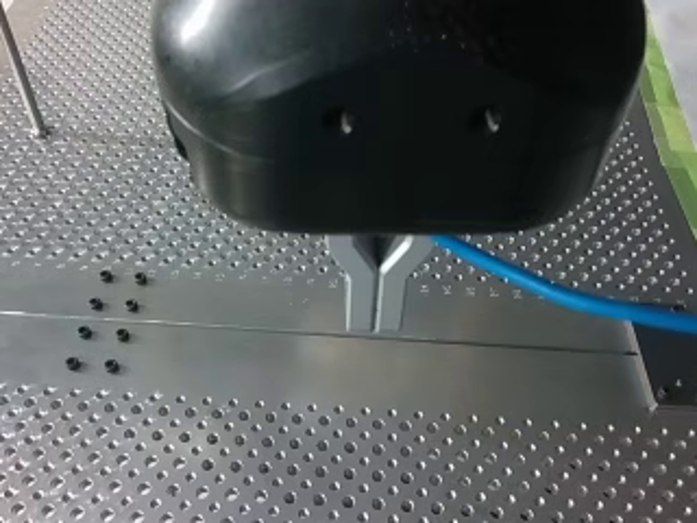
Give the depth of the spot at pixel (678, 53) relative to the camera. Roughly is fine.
86 centimeters
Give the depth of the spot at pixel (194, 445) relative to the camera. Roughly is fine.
47 centimeters
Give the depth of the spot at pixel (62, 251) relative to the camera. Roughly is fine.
59 centimeters
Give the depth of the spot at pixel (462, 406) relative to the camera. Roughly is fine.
50 centimeters
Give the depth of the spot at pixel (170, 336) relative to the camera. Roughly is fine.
53 centimeters
